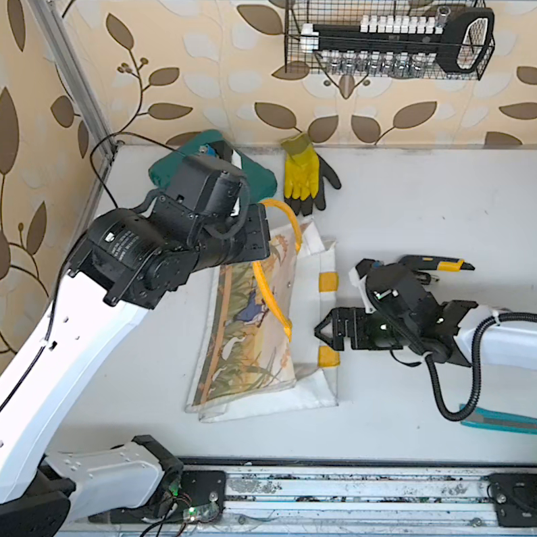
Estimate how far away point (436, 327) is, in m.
0.666
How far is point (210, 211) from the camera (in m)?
0.478
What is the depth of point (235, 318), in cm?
90.0
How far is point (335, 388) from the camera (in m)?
0.785
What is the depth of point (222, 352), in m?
0.872
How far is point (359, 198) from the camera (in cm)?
115.7
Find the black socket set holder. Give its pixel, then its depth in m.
(459, 38), 0.848 m
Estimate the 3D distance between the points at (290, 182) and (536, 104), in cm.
60.2
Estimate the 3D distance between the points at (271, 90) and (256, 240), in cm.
62.5
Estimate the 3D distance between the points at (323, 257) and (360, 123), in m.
0.403
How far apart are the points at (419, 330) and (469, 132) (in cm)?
67.8
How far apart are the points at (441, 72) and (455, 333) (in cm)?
48.7
